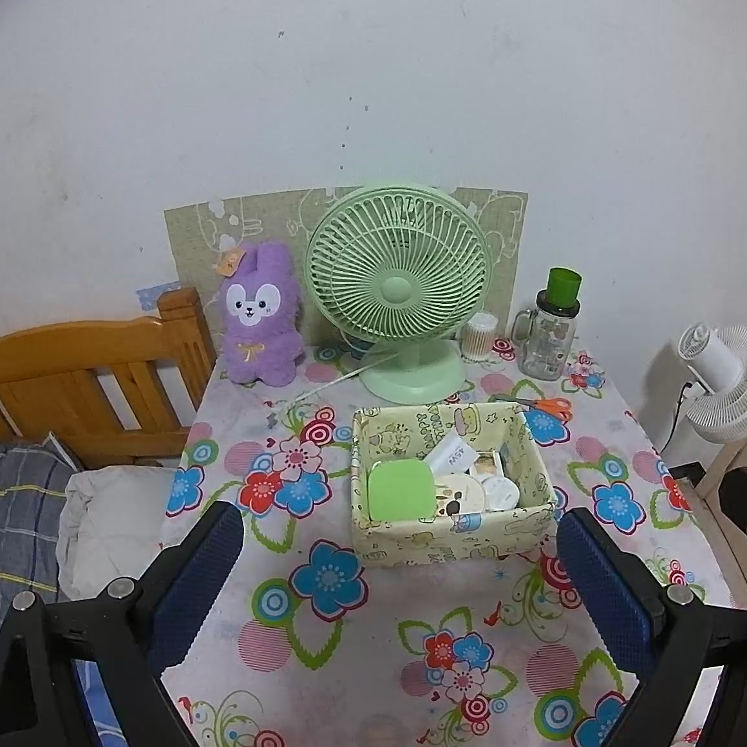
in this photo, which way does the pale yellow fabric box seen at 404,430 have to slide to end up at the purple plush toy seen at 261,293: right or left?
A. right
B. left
B
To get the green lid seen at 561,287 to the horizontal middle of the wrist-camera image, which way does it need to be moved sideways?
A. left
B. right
A
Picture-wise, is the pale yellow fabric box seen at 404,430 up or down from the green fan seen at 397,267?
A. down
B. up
A
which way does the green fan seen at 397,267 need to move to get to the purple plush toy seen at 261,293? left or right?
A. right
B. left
B
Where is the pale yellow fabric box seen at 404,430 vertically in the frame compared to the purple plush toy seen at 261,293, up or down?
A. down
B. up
A
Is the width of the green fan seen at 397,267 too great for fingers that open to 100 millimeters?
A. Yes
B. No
A
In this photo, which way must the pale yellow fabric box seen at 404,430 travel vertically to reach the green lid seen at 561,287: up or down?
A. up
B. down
A
